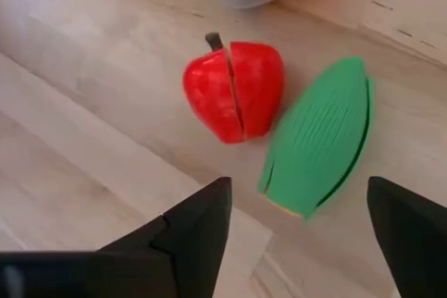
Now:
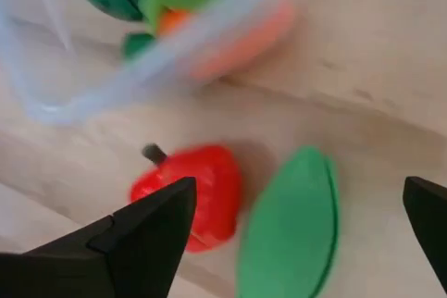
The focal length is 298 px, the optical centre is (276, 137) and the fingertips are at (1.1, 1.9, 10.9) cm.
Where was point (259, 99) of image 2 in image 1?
[309, 25]
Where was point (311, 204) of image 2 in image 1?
[349, 101]
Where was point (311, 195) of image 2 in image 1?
[352, 93]
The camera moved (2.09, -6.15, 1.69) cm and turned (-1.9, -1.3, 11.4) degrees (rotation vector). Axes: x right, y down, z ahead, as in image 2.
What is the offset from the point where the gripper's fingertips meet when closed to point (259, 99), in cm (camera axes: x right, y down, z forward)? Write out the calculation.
Same point in image 1: (309, 25)
Lens distortion: small
Without the rotation = (309, 25) rotated by (1.9, 1.3, -11.4) degrees = (292, 8)
Disparity in y = 8 − 99 = -91 px
Pixels from centre = 8 − 137 = -129 px
Depth = (focal length × move down − pixels from centre × move ahead) ÷ disparity = (298 × (-6.15) − (-129) × 1.69) ÷ (-91) = (-1832.7 − (-218.01)) ÷ (-91) = -1614.69 ÷ (-91) = 17.7 cm
Right of the camera = (x − centre x) × depth ÷ focal length = (259 − 276) × 17.7 ÷ 298 = -1.0 cm
Down from the camera = (y − centre y) × depth ÷ focal length = (99 − 137) × 17.7 ÷ 298 = -2.3 cm
Offset = (right, down, depth) − fingertips = (-1.0, -2.3, 17.7) − (1.1, 1.9, 10.9) = (-2.1, -4.2, 6.8) cm
Between the fingers? no
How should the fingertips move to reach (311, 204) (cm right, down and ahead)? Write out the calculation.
Same point in image 1: (349, 101)
Lens distortion: small
Without the rotation = (349, 101) rotated by (1.9, 1.3, -11.4) degrees = (347, 76)
Disparity in y = 76 − 204 = -128 px
Pixels from centre = 76 − 137 = -61 px
Depth = (focal length × move down − pixels from centre × move ahead) ÷ disparity = (298 × (-6.15) − (-61) × 1.69) ÷ (-128) = (-1832.7 − (-103.09)) ÷ (-128) = -1729.61 ÷ (-128) = 13.5 cm
Right of the camera = (x − centre x) × depth ÷ focal length = (311 − 276) × 13.5 ÷ 298 = 1.6 cm
Down from the camera = (y − centre y) × depth ÷ focal length = (204 − 137) × 13.5 ÷ 298 = 3.0 cm
Offset = (right, down, depth) − fingertips = (1.6, 3.0, 13.5) − (1.1, 1.9, 10.9) = (0.5, 1.1, 2.6) cm
Between the fingers? no
